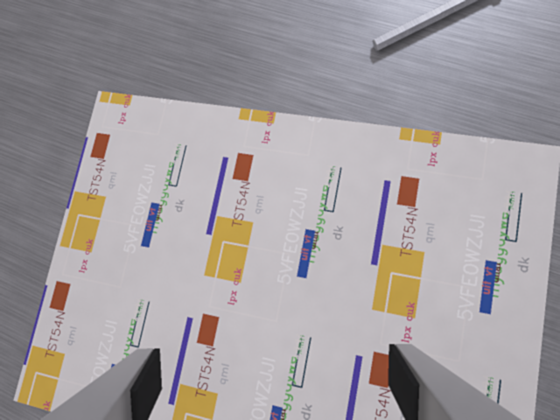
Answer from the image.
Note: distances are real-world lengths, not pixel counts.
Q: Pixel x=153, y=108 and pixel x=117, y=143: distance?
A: ~3.4 cm
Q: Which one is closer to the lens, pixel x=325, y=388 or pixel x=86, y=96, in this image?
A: pixel x=325, y=388
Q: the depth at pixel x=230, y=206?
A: ~27.7 cm
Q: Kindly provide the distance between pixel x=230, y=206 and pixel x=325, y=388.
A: ~12.1 cm
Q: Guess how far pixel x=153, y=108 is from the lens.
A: ~29.9 cm
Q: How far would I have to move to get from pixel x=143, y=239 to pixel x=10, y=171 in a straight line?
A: ~11.6 cm
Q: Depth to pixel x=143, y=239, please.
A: ~28.3 cm
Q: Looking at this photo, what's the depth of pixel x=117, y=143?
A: ~29.9 cm
